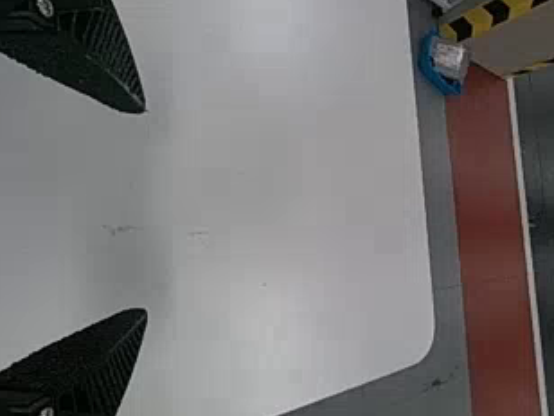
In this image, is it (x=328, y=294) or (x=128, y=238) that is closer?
(x=128, y=238)

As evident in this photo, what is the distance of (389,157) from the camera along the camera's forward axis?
0.41 metres

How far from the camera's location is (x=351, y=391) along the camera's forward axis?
1.41 metres

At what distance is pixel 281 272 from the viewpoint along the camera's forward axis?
1.018 ft

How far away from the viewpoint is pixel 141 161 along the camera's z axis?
256mm

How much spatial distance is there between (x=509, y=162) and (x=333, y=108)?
101.82 inches

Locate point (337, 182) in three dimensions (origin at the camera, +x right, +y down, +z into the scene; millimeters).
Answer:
(56, -23, 357)

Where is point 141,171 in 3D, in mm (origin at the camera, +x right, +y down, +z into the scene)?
(-86, -23, 255)

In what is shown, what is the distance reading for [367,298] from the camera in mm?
363

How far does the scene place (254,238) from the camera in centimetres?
29.9

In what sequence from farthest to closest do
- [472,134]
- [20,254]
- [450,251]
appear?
[472,134] > [450,251] > [20,254]

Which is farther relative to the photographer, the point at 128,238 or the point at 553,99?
the point at 553,99

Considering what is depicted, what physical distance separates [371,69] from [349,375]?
30.1 centimetres

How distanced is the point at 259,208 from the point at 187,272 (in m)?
0.07

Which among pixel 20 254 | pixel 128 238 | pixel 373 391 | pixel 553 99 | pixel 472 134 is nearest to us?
pixel 20 254

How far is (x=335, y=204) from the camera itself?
1.156 ft

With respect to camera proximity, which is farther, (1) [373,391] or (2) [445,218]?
(2) [445,218]

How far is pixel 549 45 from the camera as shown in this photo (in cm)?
213.6

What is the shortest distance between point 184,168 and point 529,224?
2.89 metres

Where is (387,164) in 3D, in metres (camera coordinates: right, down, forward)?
(0.116, -0.045, 0.402)

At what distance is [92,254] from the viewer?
234 millimetres

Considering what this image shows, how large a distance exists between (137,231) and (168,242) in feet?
0.07

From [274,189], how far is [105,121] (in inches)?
5.12
